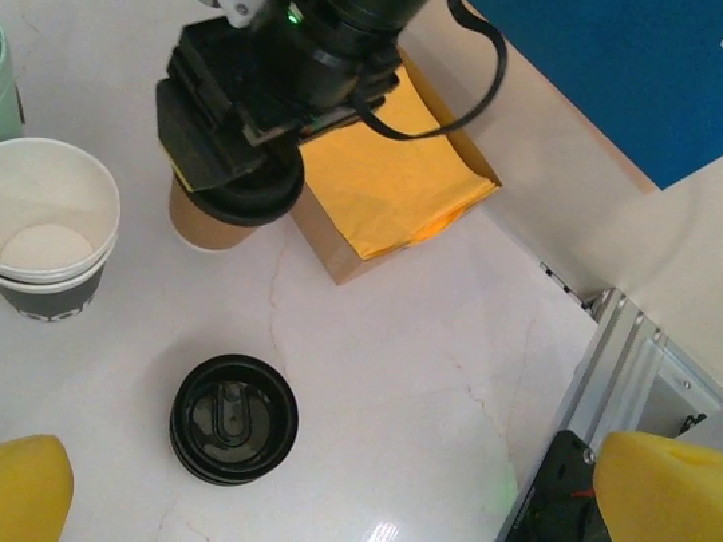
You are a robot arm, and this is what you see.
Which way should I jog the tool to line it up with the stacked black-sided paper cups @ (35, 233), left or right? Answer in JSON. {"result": "left"}
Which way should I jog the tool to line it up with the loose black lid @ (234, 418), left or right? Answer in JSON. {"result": "left"}
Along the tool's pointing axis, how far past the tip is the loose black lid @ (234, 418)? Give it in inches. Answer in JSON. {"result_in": 9.0}
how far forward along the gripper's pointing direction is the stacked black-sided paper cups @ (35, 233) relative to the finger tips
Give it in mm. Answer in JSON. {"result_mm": 266}
